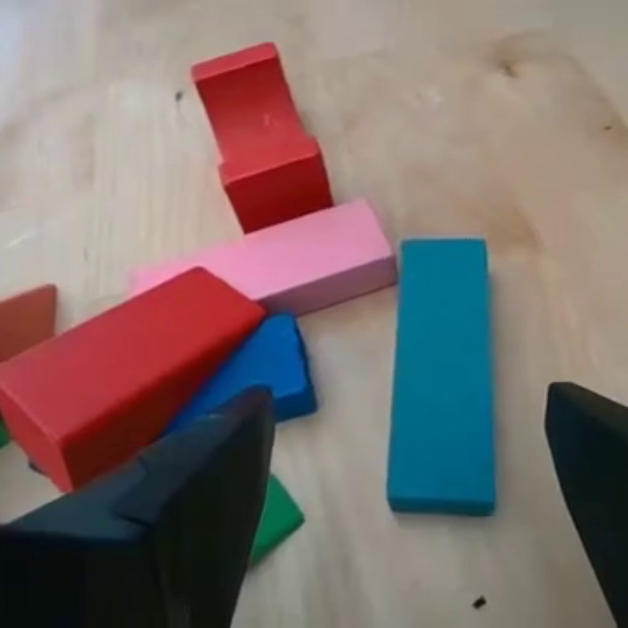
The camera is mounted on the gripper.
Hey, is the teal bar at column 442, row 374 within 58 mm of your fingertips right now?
yep

